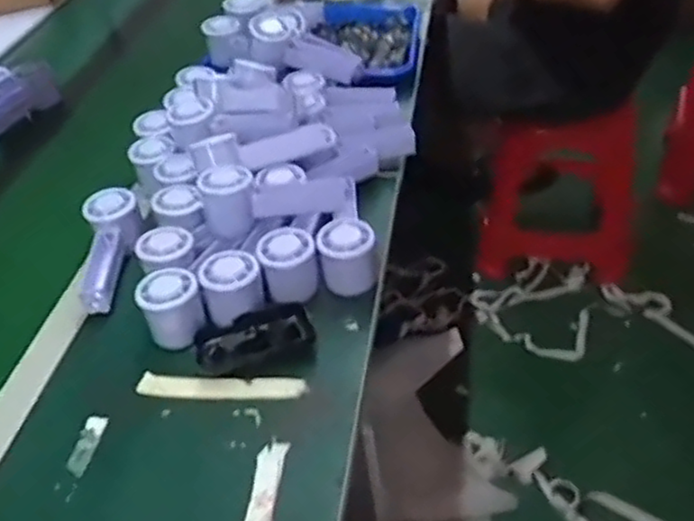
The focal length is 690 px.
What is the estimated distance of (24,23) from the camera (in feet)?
4.272

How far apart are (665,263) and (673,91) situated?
445 millimetres

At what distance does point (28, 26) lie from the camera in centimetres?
130.7

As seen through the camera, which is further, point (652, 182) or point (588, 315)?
point (652, 182)

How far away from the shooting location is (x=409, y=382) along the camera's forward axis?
4.002 ft

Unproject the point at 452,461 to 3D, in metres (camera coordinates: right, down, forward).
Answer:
(0.200, 0.380, 1.313)

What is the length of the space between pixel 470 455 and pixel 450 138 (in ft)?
2.532

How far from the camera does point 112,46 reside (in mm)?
1654

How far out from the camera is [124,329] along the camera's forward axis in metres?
0.686

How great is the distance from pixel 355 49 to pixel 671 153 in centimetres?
112.3

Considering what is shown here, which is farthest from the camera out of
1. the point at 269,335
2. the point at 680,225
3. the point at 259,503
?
the point at 680,225

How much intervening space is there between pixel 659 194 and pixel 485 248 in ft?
1.588

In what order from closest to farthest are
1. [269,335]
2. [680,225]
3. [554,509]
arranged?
1. [269,335]
2. [554,509]
3. [680,225]

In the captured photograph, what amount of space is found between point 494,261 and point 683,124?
1.906 ft

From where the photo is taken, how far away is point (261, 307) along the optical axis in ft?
2.191

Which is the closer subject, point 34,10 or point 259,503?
point 259,503

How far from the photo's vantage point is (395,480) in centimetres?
121.7

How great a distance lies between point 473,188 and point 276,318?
1.195 metres

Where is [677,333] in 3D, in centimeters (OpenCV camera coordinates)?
(76.5, 17.0, 160.8)

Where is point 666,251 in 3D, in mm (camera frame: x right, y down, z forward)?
(839, -25, 1821)

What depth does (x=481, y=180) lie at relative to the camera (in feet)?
5.749

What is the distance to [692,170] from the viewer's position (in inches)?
70.92

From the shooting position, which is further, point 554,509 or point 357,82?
point 554,509
